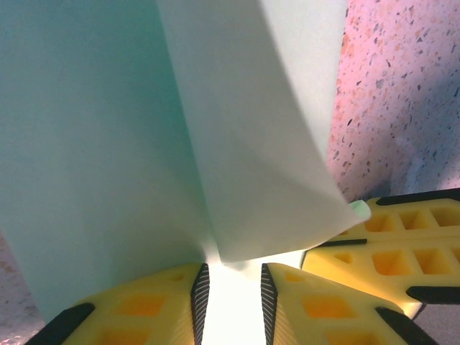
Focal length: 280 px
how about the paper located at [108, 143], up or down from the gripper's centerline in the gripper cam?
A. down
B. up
B

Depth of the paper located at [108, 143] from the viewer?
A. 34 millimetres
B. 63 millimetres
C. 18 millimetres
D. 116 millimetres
B

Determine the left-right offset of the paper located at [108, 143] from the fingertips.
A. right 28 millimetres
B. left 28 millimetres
B

